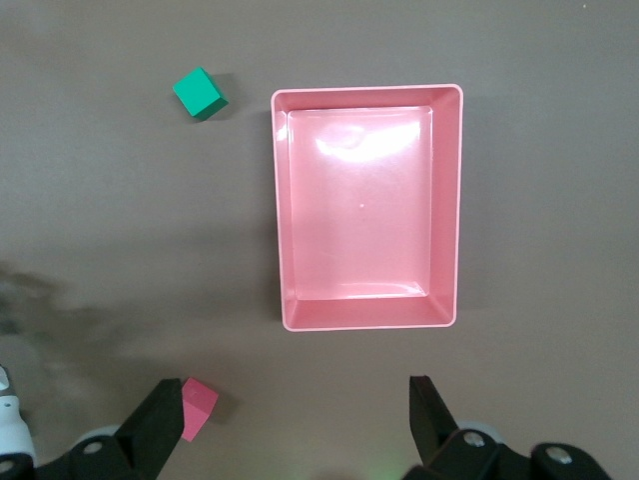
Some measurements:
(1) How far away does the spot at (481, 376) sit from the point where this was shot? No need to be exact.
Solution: about 66 centimeters
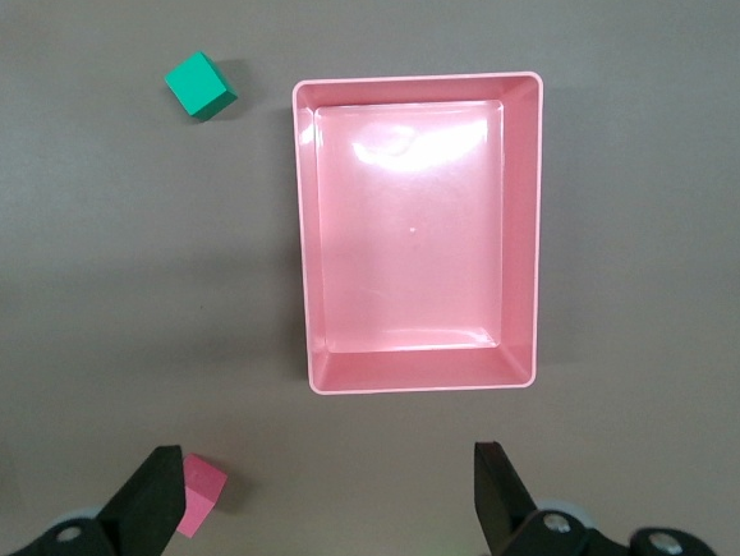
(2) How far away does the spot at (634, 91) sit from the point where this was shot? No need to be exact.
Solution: about 57 centimeters
